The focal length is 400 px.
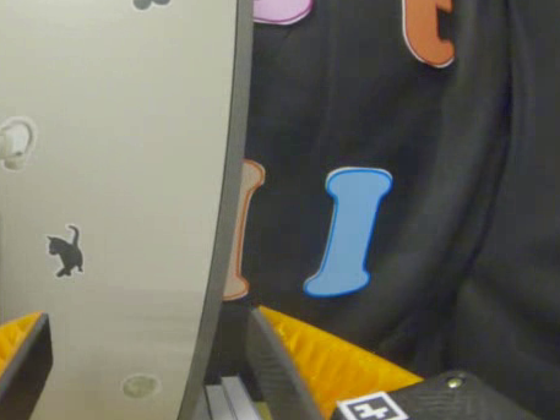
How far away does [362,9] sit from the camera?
2.215ft

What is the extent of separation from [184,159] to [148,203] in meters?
0.055

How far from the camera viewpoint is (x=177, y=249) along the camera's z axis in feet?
1.153

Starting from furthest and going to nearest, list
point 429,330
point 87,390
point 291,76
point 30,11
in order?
point 429,330
point 291,76
point 87,390
point 30,11

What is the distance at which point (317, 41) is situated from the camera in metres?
0.667

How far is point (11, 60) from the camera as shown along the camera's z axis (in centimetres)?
26.6

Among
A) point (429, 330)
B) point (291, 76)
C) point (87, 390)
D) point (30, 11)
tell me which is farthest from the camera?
point (429, 330)

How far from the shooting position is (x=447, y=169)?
769mm

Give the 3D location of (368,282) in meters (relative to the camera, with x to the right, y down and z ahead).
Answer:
(0.196, 0.175, 0.822)

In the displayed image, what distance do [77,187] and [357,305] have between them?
0.683m

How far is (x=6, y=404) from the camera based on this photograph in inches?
3.21

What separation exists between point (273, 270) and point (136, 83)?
1.707 ft

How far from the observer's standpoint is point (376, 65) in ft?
2.294

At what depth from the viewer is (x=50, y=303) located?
1.050ft

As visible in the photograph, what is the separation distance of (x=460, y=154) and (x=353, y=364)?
2.477ft

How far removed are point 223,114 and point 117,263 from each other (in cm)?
18.4

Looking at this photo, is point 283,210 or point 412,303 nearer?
point 283,210

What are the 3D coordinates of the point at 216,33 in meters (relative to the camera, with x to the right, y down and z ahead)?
(-0.050, -0.184, 0.326)

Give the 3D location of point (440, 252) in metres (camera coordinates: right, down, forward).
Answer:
(0.359, 0.114, 0.815)

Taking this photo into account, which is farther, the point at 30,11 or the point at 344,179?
the point at 344,179

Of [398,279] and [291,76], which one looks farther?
[398,279]

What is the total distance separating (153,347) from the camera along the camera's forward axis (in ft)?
1.191

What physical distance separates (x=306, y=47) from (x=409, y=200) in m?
0.393
